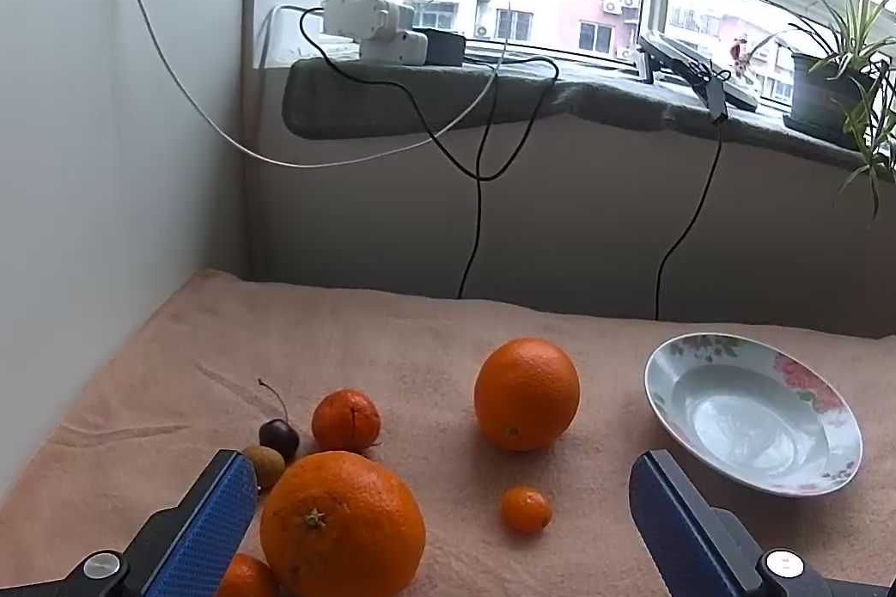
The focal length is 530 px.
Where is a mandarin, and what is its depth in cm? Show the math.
Location: (346, 422)
Endpoints: (311, 418), (380, 423)
Size in the image = sqrt((380 - 311)^2 + (423 - 418)^2) = 69 px
Actual size: about 4.1 cm
Depth = focal length * actual size / size in the image = 530 * 4.1 / 69 = 31.5 cm
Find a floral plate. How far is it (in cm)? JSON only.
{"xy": [754, 420], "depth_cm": 34.2}
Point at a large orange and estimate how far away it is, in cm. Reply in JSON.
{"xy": [342, 532], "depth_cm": 19.7}
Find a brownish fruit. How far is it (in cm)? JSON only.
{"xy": [266, 465], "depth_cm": 27.1}
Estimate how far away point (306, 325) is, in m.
0.421
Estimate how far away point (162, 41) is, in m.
0.342
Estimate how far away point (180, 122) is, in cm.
40.6
